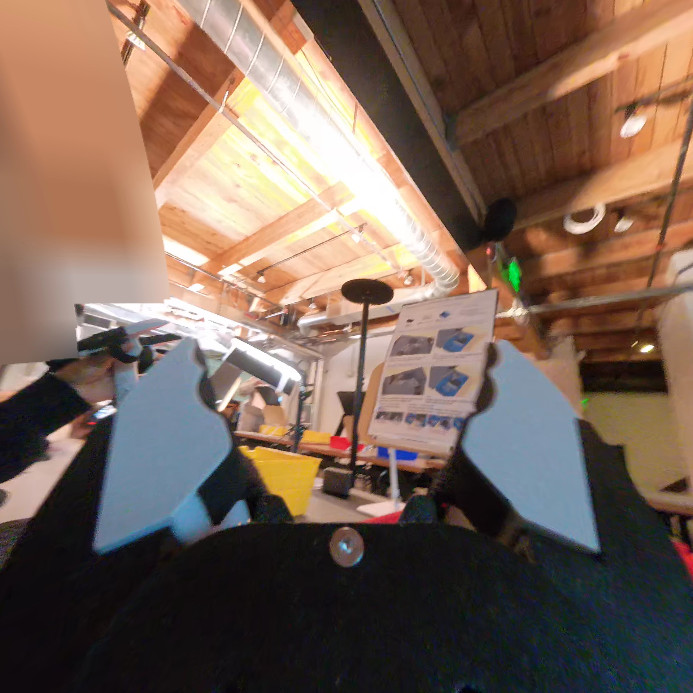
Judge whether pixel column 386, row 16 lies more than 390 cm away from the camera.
no
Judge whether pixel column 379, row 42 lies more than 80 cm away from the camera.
yes
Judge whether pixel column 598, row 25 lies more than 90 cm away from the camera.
yes
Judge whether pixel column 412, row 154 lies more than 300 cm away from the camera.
no
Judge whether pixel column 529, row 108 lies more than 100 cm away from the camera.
yes
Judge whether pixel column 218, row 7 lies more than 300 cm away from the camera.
no
